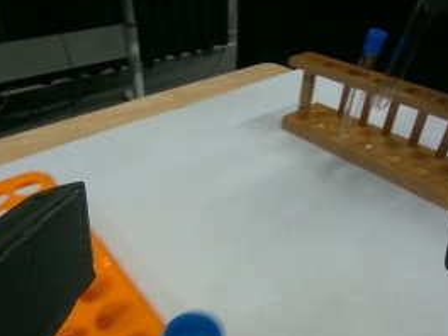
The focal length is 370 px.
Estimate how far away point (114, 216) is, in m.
0.311
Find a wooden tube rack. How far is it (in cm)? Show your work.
Location: (418, 167)
Edge pixels: (397, 184), (427, 89)
Apparent span = √((427 − 397)² + (184 − 89)²) = 100 px
True span ≈ 9.1 cm
Depth = focal length × true span / apparent span = 370 × 9.1 / 100 = 33.7 cm
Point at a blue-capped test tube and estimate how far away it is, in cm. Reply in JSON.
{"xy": [375, 43], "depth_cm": 33.6}
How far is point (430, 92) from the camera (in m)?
0.329
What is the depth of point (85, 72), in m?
2.124
